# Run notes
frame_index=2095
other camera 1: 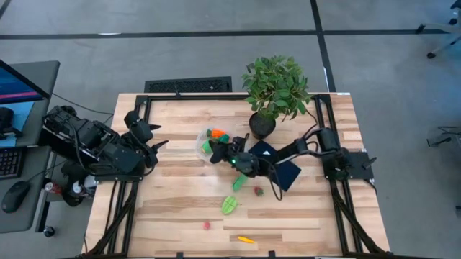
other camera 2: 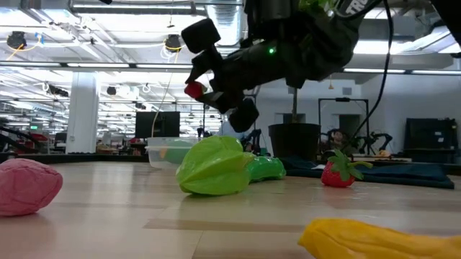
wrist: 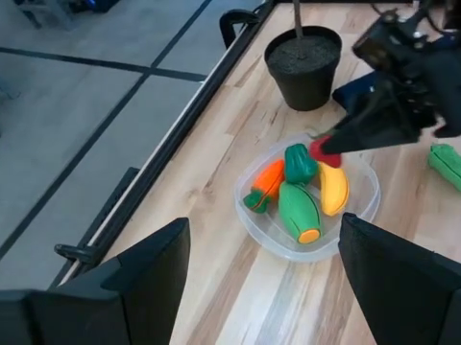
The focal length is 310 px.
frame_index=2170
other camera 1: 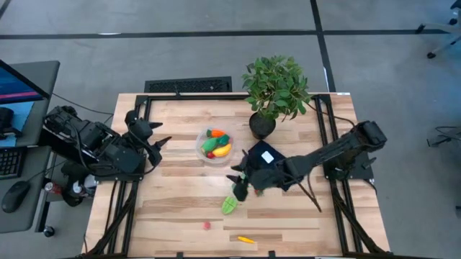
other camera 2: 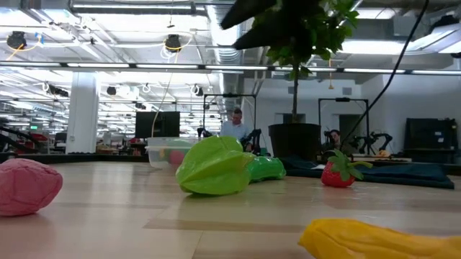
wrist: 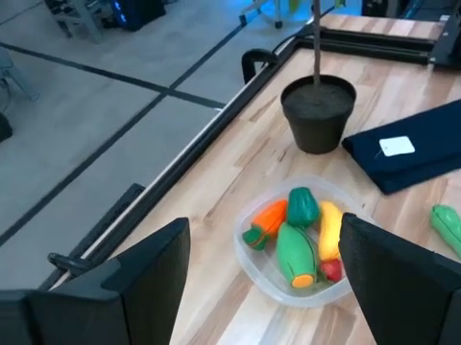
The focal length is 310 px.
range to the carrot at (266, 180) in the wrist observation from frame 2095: 442 mm
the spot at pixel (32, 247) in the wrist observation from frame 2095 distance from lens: 1645 mm
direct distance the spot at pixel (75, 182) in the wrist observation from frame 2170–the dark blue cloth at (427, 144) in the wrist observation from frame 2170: 1865 mm
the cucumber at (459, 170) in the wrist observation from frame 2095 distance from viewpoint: 389 mm
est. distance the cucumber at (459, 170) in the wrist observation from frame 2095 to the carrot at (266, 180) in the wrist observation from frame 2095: 246 mm
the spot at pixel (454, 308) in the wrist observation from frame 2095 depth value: 55 mm
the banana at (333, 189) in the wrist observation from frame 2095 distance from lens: 412 mm
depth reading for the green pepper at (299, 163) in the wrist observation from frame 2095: 424 mm
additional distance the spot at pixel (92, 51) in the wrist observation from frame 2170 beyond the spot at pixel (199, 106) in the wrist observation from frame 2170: 953 mm
